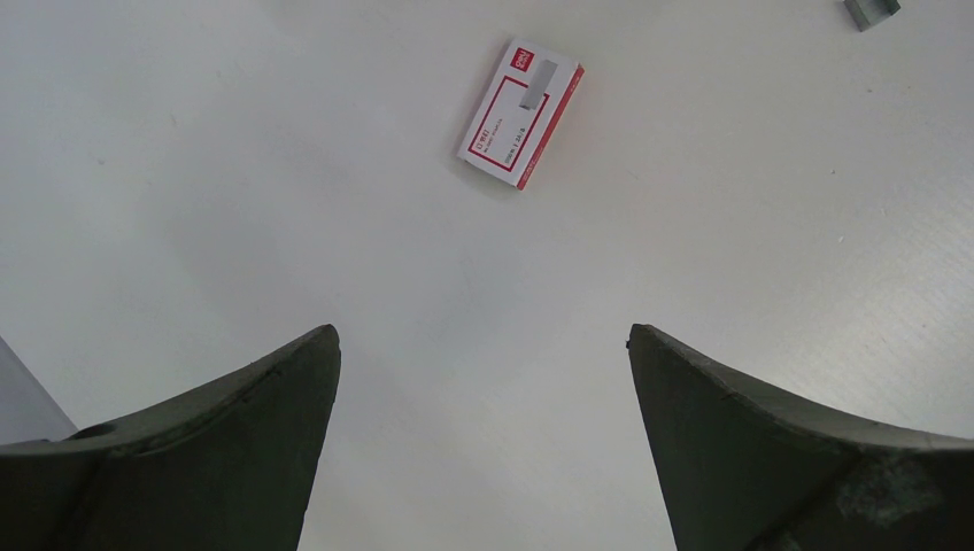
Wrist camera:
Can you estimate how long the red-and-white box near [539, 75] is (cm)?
6.8 cm
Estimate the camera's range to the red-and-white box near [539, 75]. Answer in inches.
9.9 in
